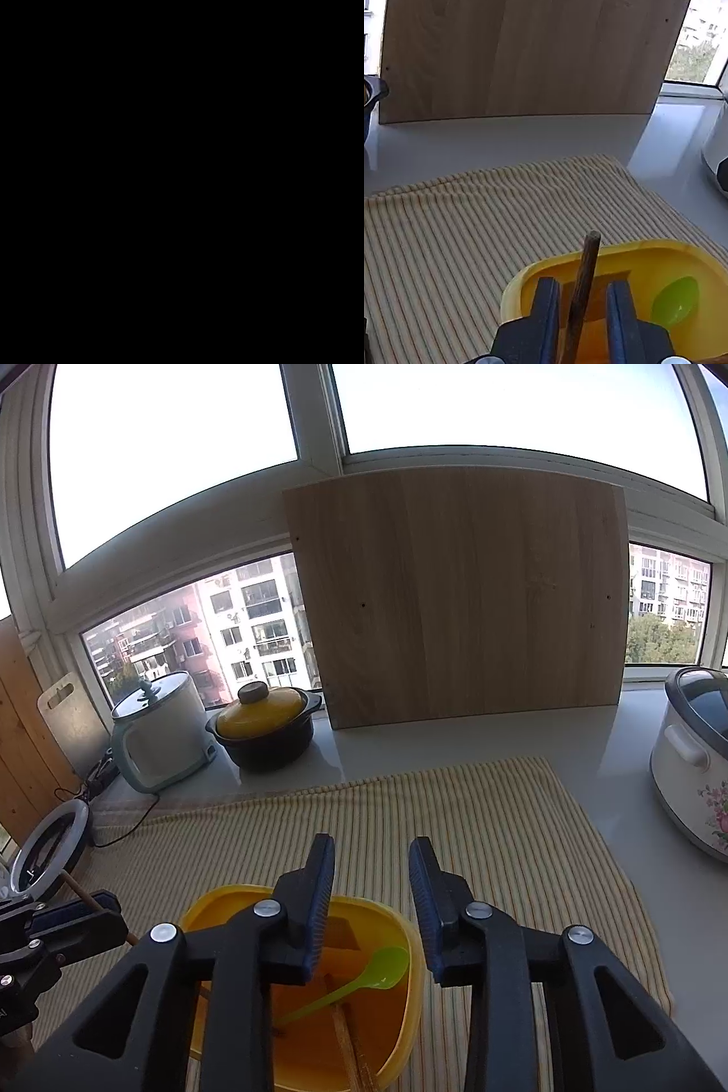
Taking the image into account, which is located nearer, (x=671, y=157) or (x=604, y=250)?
(x=604, y=250)

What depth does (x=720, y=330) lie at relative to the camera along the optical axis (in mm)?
226

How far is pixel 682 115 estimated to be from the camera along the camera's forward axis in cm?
87.5

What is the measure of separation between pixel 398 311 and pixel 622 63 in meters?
0.587

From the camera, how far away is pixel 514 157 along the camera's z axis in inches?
21.90

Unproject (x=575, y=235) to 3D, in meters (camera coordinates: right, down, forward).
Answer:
(0.033, 0.060, 0.440)

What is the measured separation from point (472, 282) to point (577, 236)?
0.137 metres

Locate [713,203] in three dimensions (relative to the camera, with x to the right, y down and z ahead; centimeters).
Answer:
(26.6, 3.4, 59.0)

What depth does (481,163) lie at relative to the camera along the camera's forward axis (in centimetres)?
52.7

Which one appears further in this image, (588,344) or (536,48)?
(536,48)

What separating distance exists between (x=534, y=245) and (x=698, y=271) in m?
0.207

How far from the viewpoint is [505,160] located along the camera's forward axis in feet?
1.786

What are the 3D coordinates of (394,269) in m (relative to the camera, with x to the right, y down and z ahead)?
(-0.142, 0.080, 0.344)

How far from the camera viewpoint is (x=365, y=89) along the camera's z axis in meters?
0.453

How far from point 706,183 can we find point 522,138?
321mm

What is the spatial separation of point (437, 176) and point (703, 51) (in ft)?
2.746

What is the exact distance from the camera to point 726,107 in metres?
0.581

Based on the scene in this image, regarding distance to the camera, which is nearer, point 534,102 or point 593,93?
point 534,102

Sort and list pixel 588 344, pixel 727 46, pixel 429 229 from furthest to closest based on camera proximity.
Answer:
pixel 727 46
pixel 429 229
pixel 588 344

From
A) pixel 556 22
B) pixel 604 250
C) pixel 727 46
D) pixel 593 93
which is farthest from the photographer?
pixel 727 46

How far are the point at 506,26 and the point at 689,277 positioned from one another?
17.97 inches

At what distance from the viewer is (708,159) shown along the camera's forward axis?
621 mm

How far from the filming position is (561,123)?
67.9 centimetres
